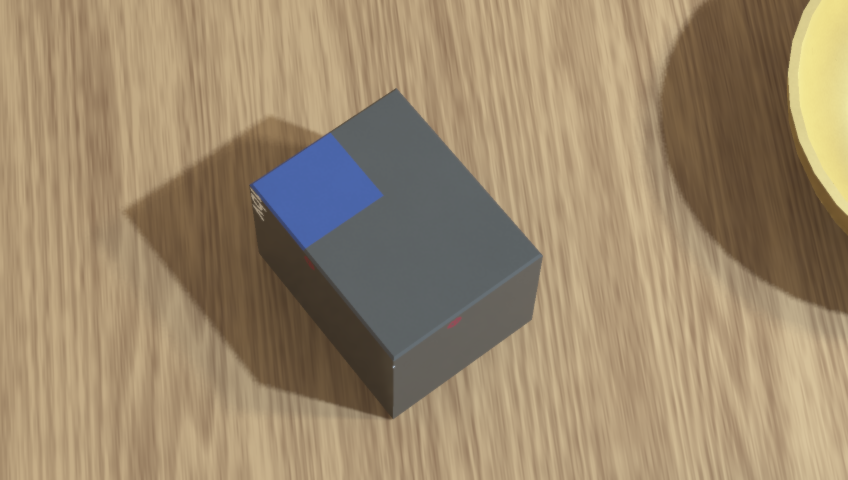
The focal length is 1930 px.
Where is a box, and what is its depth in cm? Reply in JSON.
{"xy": [395, 251], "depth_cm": 55.0}
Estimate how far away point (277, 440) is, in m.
0.576
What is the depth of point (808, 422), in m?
0.581
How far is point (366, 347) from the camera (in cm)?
55.4
